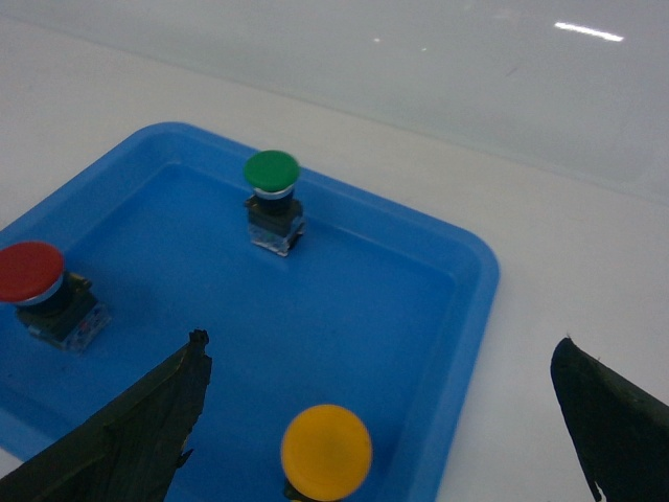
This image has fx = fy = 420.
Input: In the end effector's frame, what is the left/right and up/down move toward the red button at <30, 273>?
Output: 17.7 cm left, 4.5 cm down
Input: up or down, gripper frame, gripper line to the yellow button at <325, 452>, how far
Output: 8.8 cm down
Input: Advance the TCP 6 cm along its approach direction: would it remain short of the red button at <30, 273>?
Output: Yes
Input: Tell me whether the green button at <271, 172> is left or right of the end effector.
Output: Left
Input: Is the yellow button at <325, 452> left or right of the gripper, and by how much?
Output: 1.7 cm left
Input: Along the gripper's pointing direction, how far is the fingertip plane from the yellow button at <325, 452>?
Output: ~3.7 cm
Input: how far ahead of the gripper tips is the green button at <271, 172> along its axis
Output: ~19.5 cm
